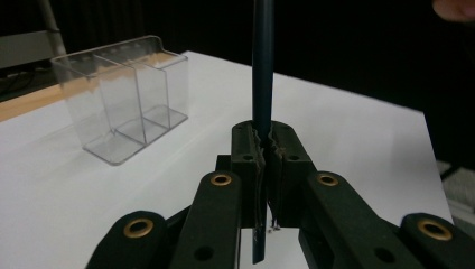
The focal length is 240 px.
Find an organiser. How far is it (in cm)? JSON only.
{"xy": [122, 80], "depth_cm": 22.6}
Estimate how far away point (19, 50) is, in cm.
133.6
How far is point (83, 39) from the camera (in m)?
2.012
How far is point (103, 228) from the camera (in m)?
0.199
